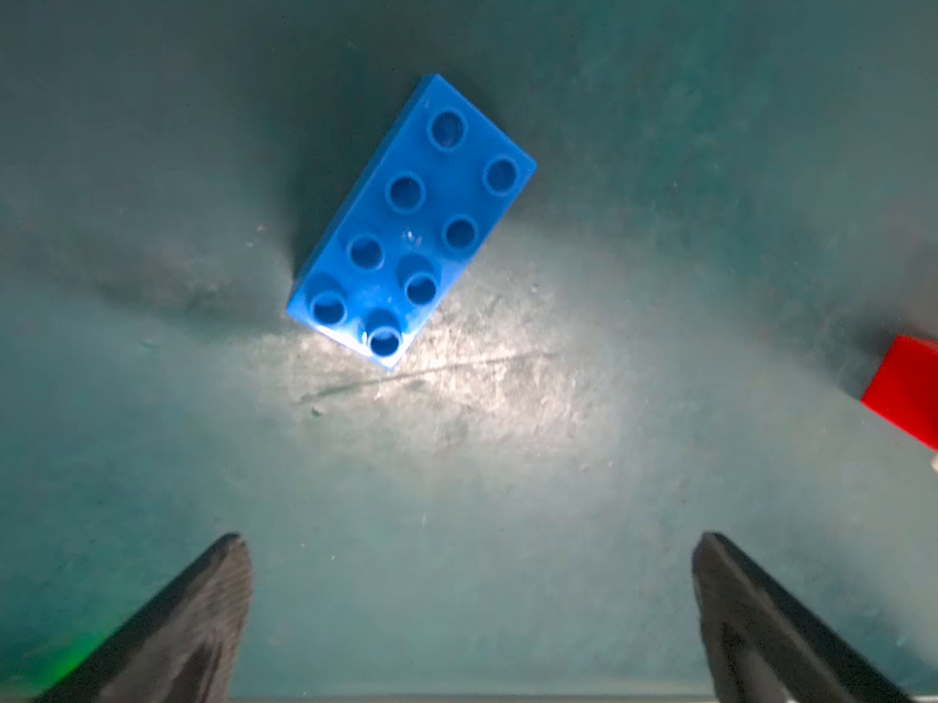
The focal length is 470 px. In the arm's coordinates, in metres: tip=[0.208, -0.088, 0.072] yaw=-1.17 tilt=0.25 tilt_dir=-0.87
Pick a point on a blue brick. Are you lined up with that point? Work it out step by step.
Blue brick: at (412, 214)
Where the gripper would land: (425, 396)
Offset right in the picture: about -0.003 m
Offset up in the picture: about 0.059 m
Picture right, in the arm's axes = (cos(yaw), sin(yaw)) = (cos(-1.17), sin(-1.17)) = (0.390, -0.921)
Picture up, in the arm's axes = (-sin(yaw), cos(yaw)) = (0.921, 0.390)
Move = offset right * picture right + offset up * picture up = -0.003 * (0.390, -0.921) + 0.059 * (0.921, 0.390) = (0.053, 0.026) m
New position = tip + move = (0.208, -0.088) + (0.053, 0.026) = (0.261, -0.062) m
Length of the move = sqrt(0.053^2 + 0.026^2) = 0.059 m
Lined up (within 0.02 m)? 0.059 >= 0.02, so no
